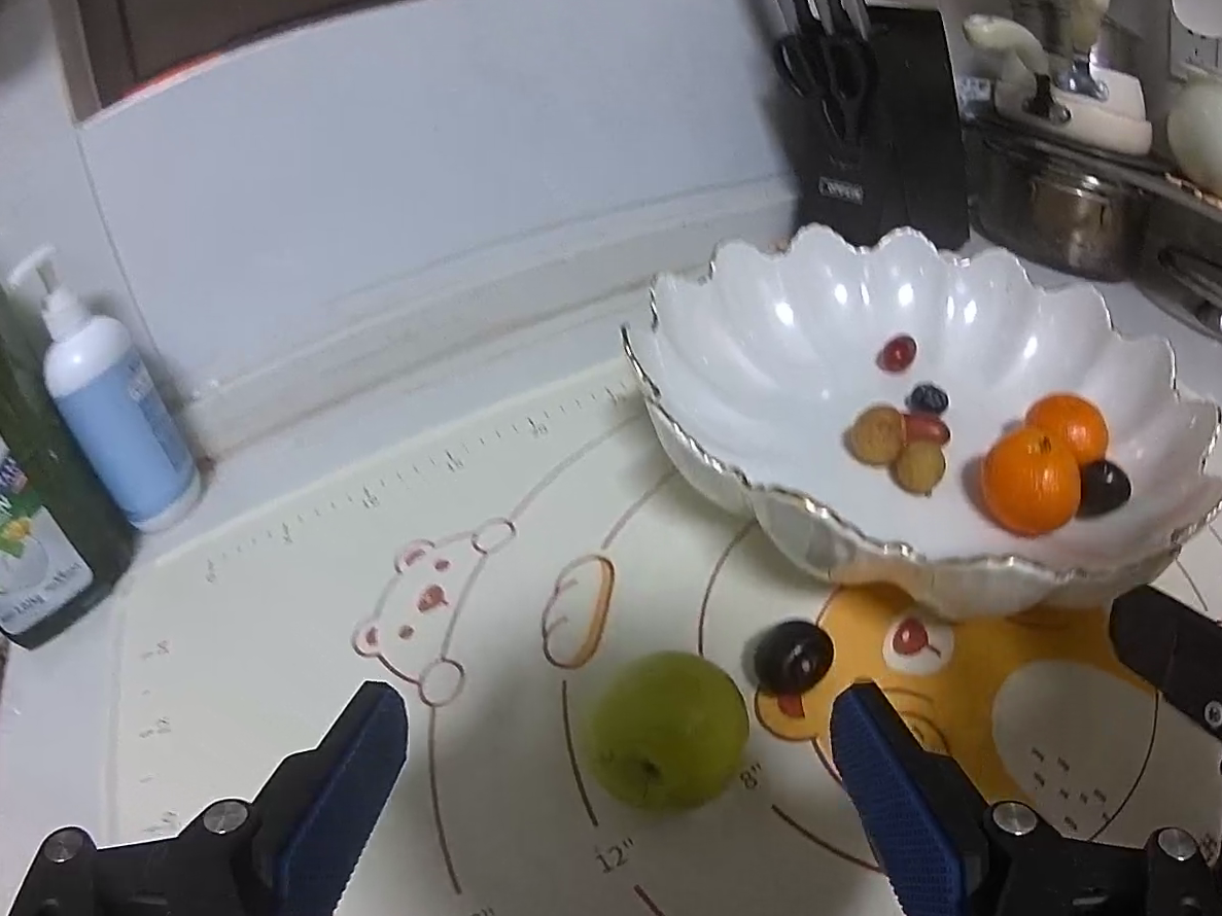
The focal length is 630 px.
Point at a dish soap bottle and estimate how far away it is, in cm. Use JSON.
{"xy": [100, 385], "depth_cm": 25.1}
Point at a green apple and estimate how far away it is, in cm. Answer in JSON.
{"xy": [666, 733], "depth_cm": 16.2}
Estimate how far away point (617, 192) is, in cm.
43.5
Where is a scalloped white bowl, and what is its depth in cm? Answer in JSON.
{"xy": [753, 361], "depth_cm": 33.4}
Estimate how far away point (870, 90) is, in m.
0.351
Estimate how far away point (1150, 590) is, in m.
0.096
